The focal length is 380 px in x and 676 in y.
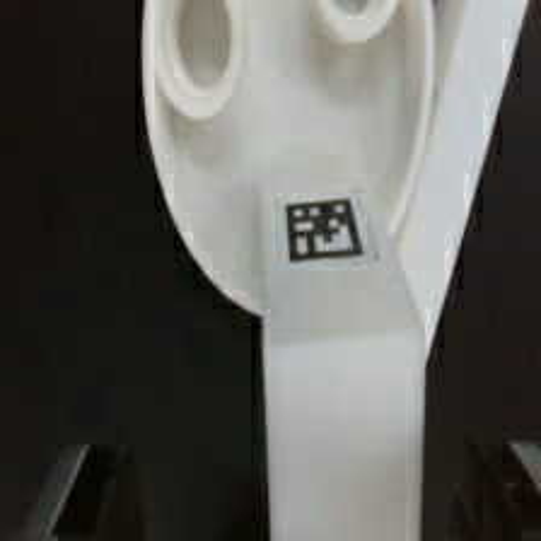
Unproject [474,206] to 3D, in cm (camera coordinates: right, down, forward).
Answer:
(8.9, -1.5, 17.0)

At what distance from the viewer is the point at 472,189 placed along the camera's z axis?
0.458ft

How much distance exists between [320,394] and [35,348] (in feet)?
0.50

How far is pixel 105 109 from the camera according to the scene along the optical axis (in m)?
0.16

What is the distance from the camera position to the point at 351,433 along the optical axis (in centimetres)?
8.7

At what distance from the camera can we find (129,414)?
184 millimetres

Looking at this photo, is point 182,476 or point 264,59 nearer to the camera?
point 264,59

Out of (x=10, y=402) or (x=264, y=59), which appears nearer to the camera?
(x=264, y=59)

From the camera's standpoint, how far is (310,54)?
15.3 cm

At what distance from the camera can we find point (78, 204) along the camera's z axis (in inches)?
6.61

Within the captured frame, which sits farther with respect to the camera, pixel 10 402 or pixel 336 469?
pixel 10 402

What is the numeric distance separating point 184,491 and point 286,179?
112mm

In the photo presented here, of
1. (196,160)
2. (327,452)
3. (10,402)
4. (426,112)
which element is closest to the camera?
(327,452)

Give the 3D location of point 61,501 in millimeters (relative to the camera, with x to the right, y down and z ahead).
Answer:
(-37, 23, 67)

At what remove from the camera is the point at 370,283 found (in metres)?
0.09

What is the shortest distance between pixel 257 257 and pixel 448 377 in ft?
0.32

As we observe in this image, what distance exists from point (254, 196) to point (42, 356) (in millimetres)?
109

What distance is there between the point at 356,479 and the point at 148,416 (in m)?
0.12

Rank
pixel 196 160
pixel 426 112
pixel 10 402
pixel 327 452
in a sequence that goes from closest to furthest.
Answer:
pixel 327 452 → pixel 426 112 → pixel 196 160 → pixel 10 402

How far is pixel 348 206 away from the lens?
0.12 metres

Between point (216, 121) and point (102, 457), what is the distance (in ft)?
0.33

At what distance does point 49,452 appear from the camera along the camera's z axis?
18.6 cm

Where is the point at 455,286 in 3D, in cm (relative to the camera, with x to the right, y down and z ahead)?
(8.3, 0.5, 17.6)
